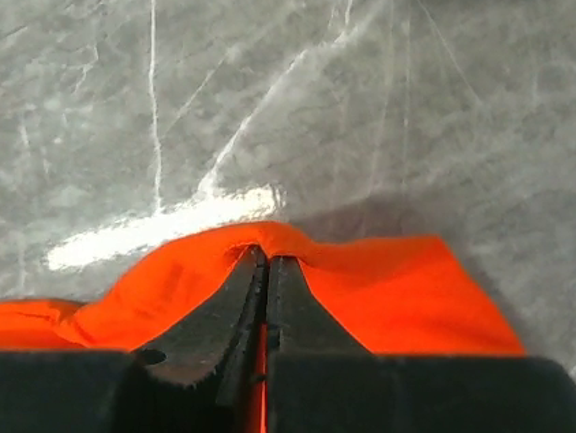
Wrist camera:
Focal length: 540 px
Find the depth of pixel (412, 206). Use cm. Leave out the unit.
24.0
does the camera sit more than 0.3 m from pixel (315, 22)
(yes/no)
No.
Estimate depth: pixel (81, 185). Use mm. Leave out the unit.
273
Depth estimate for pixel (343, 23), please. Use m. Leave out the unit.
0.242
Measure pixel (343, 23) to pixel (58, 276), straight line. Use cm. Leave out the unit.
19.1
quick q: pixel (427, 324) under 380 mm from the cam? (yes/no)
Yes.
